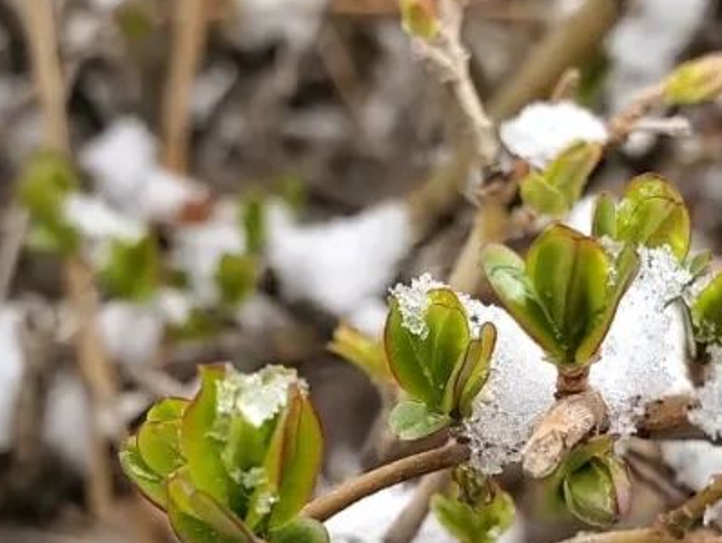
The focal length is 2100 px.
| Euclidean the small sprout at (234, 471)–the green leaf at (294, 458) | 0.2 in |
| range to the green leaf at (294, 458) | 7.6 in |
